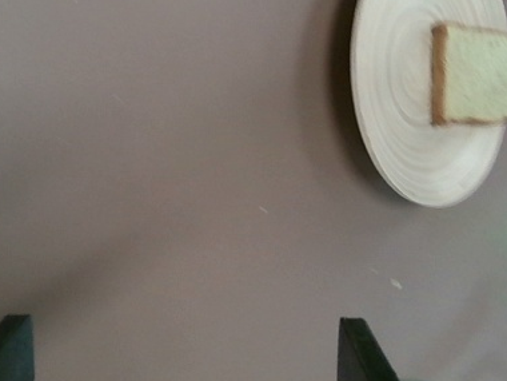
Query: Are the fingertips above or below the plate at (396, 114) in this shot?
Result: below
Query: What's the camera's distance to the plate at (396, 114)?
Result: around 52.8 cm
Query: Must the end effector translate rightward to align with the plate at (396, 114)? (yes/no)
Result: yes
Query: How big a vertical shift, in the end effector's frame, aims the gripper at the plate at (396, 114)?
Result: 4.9 cm up
